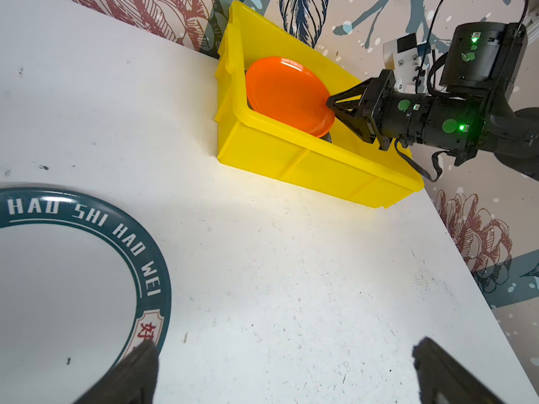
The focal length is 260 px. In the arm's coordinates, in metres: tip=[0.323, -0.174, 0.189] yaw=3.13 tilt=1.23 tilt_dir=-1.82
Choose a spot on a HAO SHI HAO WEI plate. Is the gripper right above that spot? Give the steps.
HAO SHI HAO WEI plate: pixel (40, 278)
Going straight down, the gripper lands at: (162, 395)
Offset right in the picture ≈ -0.108 m
Offset up in the picture ≈ 0.064 m
Picture right, in the arm's axes = (cos(yaw), sin(yaw)) = (cos(3.13), sin(3.13)) = (-1.000, 0.012)
Picture up, in the arm's axes = (-sin(yaw), cos(yaw)) = (-0.012, -1.000)
Move = offset right · picture right + offset up · picture up = -0.108 · (-1.000, 0.012) + 0.064 · (-0.012, -1.000) = (0.107, -0.065) m
New position = tip + move = (0.323, -0.174) + (0.107, -0.065) = (0.430, -0.239) m
Length of the move = √(0.107² + (-0.065)²) = 0.125 m
Lined up (within 0.02 m)? 0.125 ≥ 0.02, so no
